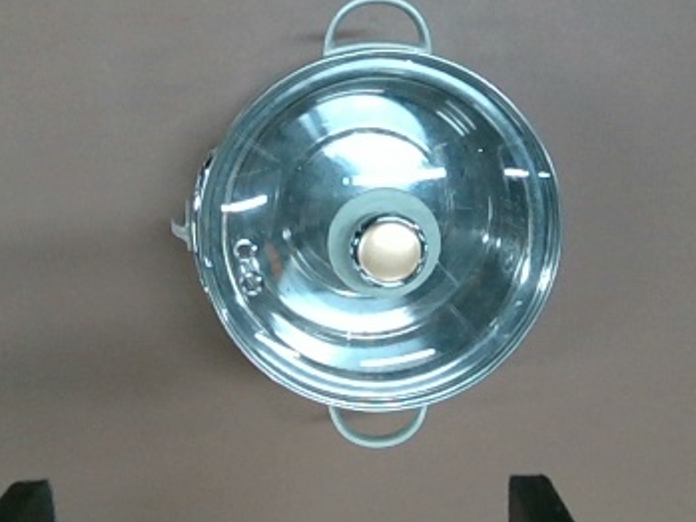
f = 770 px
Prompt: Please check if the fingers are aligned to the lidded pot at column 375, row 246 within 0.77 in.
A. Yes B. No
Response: B

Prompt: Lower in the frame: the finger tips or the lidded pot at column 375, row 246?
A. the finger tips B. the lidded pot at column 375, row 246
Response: A

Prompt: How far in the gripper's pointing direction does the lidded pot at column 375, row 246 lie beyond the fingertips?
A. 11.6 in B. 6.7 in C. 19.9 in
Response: A

